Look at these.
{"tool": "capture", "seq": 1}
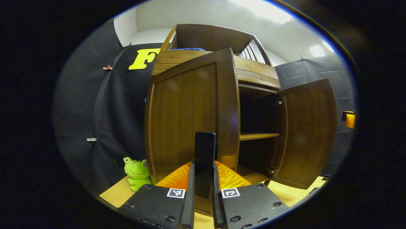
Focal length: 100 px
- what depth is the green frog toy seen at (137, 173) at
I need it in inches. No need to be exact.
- 14 inches.
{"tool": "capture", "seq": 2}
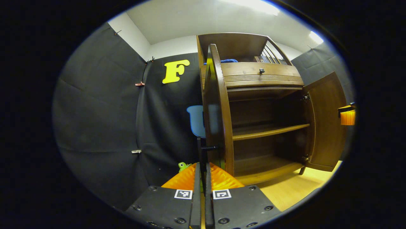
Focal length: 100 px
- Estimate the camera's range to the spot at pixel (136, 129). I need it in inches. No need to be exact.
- 33 inches.
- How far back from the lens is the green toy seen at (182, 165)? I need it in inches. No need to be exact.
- 22 inches.
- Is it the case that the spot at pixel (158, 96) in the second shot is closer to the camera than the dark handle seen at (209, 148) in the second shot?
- No.
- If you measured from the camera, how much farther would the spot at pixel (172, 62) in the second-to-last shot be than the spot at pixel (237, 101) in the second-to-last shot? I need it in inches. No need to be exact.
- 8 inches.
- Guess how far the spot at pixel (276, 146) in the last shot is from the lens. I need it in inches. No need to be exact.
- 27 inches.
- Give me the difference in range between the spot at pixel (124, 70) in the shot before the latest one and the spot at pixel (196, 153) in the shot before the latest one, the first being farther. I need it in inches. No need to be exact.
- 22 inches.
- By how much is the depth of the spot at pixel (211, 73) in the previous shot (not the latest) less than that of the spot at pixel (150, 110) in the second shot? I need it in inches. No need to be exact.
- 30 inches.
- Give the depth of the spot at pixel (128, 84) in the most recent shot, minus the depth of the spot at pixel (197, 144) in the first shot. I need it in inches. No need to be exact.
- 25 inches.
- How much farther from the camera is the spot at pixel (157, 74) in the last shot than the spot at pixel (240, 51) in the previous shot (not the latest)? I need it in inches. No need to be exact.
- 10 inches.
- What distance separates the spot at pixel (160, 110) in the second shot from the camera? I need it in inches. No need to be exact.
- 37 inches.
